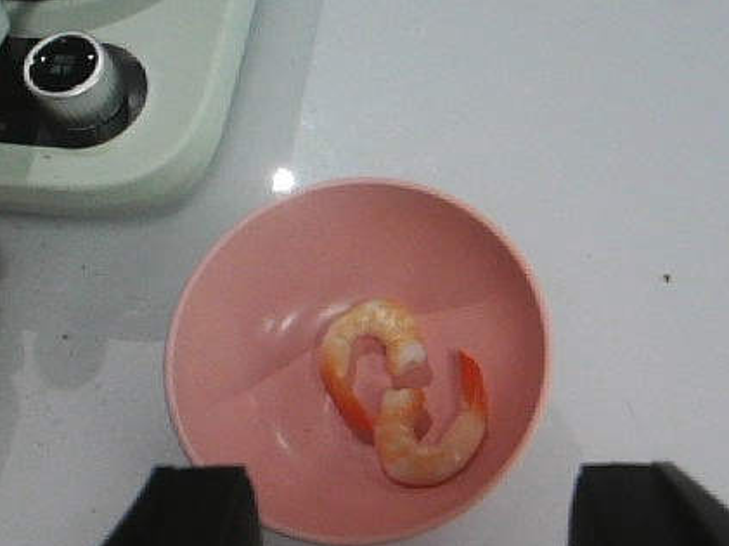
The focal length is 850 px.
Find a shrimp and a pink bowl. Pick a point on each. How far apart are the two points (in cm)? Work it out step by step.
Shrimp: at (409, 461), depth ≈ 32.0 cm
Pink bowl: at (336, 245), depth ≈ 33.6 cm
Gap in the image plane ≈ 8.7 cm
Depth gap = 33.6 - 32.0 = 1.6 cm
Total distance = √(gap in the image plane² + depth gap²) = √(8.7² + 1.6²) = 8.8 cm
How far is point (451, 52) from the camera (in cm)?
41.7
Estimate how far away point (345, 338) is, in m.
0.346
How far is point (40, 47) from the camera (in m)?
0.331
